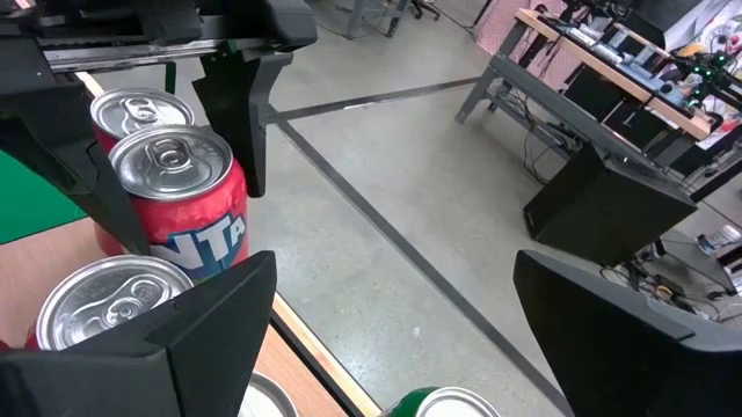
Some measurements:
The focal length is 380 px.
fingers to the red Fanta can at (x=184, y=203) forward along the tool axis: 5.8 centimetres
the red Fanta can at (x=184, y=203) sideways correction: left by 9.1 centimetres
